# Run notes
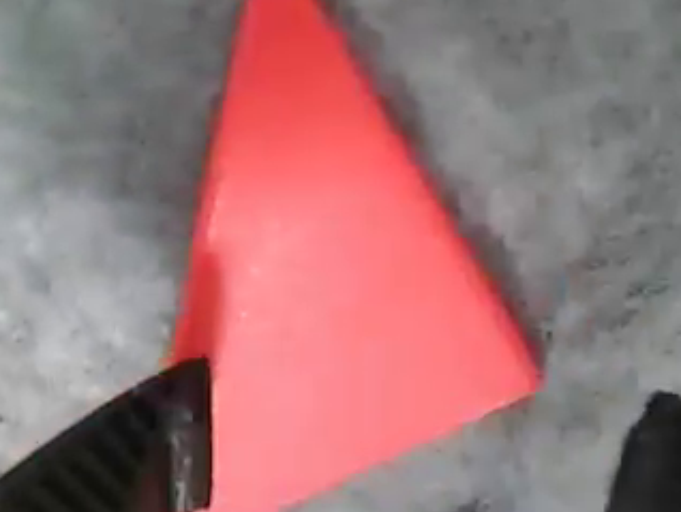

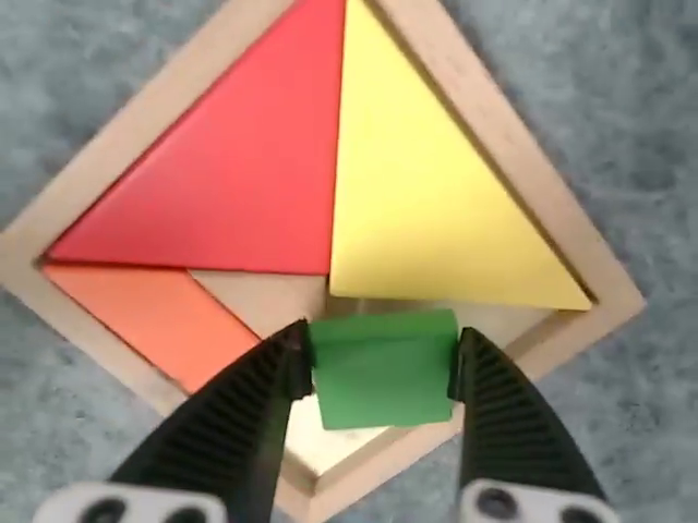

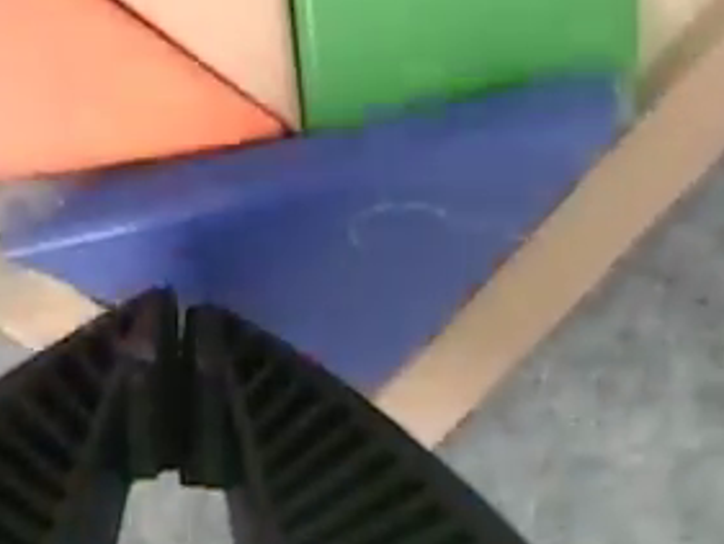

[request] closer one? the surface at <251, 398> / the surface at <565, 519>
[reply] Looks like the surface at <251, 398>.
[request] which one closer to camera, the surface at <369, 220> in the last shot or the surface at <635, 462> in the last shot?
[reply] That's the surface at <369, 220> in the last shot.
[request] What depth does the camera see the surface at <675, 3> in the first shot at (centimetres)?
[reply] The camera is 10.8 centimetres from the surface at <675, 3> in the first shot.
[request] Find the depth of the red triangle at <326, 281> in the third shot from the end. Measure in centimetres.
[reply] Its depth is about 12.1 centimetres.
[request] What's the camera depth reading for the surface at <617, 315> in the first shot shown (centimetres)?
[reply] Around 13.0 centimetres.
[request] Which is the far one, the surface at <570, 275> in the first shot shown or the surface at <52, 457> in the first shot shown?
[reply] Farther: the surface at <570, 275> in the first shot shown
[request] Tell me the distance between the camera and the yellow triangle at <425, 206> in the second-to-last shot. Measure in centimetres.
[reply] About 11.8 centimetres from the camera.
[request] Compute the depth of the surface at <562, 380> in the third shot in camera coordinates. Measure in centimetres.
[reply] The surface at <562, 380> in the third shot sits about 15.2 centimetres away.
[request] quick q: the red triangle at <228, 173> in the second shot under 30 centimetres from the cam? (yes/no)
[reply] yes
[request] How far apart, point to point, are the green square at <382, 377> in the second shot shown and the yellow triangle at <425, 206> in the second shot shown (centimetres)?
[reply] Straight line: 4.3 centimetres.
